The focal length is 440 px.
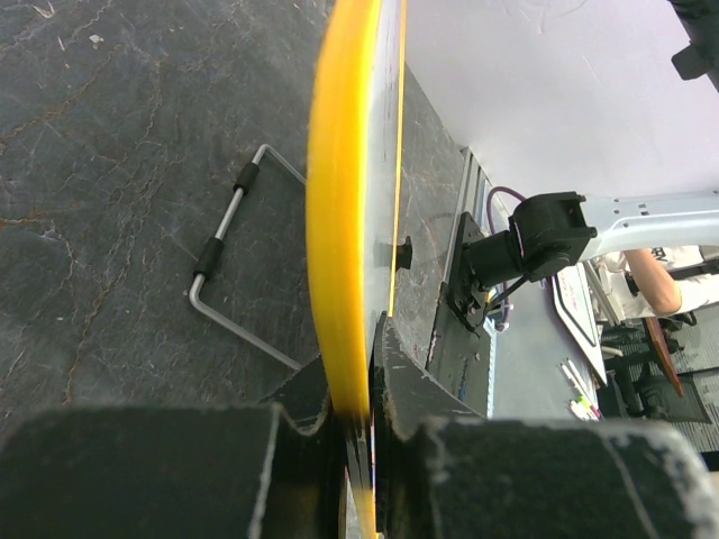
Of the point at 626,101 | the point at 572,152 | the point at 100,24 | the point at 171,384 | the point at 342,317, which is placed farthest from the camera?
the point at 572,152

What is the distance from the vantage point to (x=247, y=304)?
0.276 metres

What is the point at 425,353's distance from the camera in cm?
43.1

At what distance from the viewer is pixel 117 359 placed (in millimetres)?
203

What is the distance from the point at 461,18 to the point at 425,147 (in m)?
0.222

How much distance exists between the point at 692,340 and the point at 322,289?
3.512 metres

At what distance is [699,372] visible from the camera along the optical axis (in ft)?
8.709

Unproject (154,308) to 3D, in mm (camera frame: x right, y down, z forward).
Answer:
(-109, 19, 226)

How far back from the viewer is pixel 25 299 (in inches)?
7.17

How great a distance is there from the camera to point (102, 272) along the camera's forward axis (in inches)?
8.30

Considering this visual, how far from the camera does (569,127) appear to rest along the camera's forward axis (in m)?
0.744

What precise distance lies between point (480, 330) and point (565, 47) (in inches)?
18.17

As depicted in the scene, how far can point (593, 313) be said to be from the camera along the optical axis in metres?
1.155

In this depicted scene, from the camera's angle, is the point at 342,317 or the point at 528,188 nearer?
the point at 342,317

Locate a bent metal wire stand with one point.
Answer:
(208, 257)

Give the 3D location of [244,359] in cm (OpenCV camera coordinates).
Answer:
(-7.2, 5.3, 26.0)

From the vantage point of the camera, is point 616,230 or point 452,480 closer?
point 452,480

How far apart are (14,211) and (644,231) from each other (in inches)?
21.44
